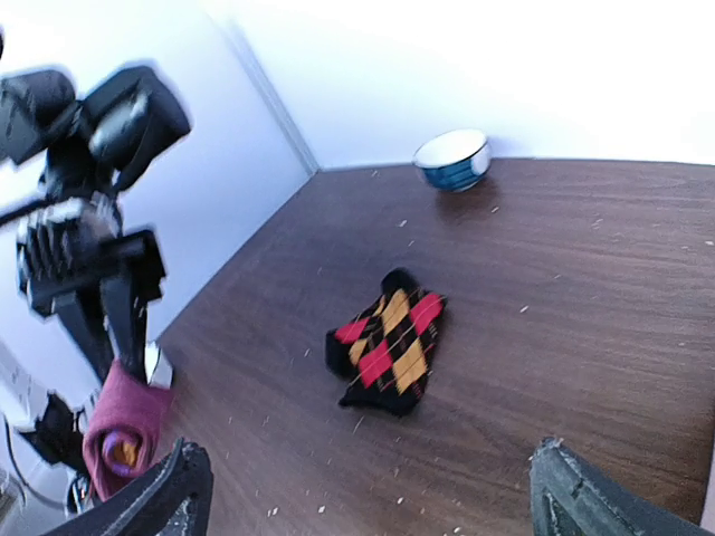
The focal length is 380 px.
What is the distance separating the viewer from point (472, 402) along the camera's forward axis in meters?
0.305

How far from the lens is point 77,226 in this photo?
0.427 ft

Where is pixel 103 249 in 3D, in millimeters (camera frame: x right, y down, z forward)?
(-157, -10, 192)

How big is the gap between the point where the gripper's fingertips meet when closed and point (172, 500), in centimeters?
5.2

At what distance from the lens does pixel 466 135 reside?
0.549 m

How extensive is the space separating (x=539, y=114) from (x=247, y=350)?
0.544 meters

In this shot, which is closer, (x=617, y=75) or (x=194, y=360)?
(x=617, y=75)

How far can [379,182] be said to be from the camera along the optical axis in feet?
2.278

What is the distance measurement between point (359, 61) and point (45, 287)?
24.53 inches

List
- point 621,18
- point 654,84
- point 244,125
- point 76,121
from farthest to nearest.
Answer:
point 244,125, point 654,84, point 621,18, point 76,121

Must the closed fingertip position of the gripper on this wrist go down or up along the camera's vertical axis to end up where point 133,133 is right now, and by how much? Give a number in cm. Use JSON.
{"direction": "up", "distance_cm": 14.1}

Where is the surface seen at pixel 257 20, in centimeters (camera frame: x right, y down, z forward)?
(-22.6, -52.5, 67.5)

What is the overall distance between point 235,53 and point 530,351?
83.9 cm

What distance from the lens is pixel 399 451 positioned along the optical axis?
0.300m

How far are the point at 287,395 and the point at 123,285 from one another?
256 millimetres

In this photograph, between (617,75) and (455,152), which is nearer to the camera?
(617,75)

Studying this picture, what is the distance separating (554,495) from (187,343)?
61.4 cm

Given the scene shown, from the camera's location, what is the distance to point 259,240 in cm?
73.7

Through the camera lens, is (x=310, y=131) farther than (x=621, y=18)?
Yes

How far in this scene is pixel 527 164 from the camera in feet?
1.740

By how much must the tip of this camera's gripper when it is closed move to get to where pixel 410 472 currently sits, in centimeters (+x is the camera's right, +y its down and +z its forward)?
(3.8, 11.7, 18.8)

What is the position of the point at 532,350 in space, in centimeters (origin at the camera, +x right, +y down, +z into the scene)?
(15.3, 7.6, 31.3)

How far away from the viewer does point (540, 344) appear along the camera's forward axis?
314 mm

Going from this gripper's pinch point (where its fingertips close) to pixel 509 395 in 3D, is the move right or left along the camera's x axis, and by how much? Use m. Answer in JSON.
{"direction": "right", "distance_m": 0.123}

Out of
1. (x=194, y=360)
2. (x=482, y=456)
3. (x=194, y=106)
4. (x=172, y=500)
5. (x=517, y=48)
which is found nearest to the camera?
(x=172, y=500)

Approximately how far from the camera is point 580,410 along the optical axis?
0.825ft

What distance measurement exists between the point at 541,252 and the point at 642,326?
0.488ft
